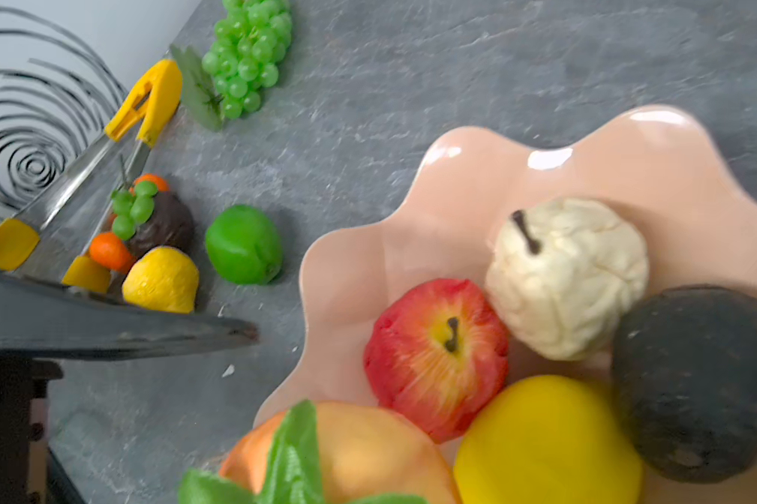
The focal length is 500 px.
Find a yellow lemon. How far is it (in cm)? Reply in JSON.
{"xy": [546, 496], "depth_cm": 18.5}
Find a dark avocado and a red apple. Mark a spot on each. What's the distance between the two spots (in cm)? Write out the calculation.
Dark avocado: at (701, 379), depth: about 15.8 cm
Red apple: at (434, 351), depth: about 21.4 cm
Offset across the image: about 7.4 cm
Depth offset = 21.4 - 15.8 = 5.6 cm
Total distance = sqrt(offset across the image^2 + depth offset^2) = sqrt(7.4^2 + 5.6^2) = 9.3 cm
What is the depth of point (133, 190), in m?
0.447
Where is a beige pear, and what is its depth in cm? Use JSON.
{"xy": [567, 274], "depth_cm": 18.4}
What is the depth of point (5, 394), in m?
0.147
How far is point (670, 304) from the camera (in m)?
0.181
